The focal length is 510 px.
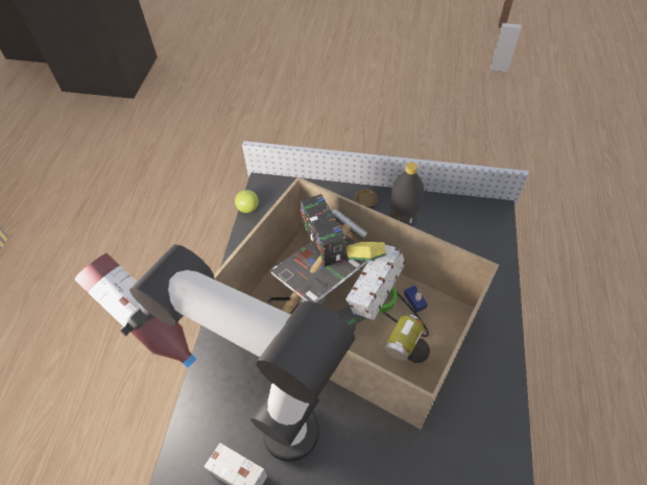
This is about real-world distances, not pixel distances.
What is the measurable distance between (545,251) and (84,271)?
82.00 inches

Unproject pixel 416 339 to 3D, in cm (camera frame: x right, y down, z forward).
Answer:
(23.8, 24.7, 128.2)

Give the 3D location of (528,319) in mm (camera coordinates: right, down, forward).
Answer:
(921, 346, 2242)

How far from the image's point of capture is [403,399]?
1165 millimetres

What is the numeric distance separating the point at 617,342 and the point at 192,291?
2.008 m

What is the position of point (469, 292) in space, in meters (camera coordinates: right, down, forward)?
(0.407, 0.140, 1.407)

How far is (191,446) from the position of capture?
48.78 inches

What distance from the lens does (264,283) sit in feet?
4.958

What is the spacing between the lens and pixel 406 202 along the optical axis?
1.408m

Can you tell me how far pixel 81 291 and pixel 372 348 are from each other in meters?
1.594

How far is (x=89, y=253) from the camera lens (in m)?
2.516

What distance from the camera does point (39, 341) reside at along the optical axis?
2.244m

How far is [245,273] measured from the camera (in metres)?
1.407

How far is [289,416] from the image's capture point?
3.216ft

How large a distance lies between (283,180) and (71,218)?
1437 mm

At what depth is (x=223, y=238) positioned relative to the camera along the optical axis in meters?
2.555

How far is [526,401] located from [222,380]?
0.789 meters
